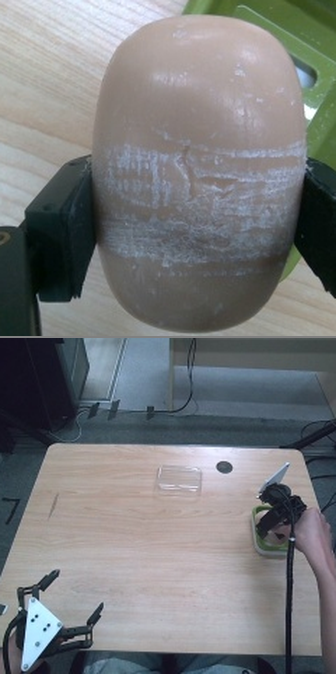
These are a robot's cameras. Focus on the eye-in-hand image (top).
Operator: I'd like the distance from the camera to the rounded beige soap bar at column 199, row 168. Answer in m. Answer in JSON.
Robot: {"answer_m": 0.069}
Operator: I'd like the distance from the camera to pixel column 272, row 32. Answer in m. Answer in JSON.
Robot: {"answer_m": 0.141}
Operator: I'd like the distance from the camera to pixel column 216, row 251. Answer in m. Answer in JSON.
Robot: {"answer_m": 0.075}
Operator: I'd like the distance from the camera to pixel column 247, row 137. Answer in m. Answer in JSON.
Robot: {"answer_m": 0.068}
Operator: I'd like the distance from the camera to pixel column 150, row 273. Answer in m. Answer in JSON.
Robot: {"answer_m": 0.078}
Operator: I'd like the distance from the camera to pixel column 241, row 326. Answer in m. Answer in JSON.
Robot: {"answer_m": 0.184}
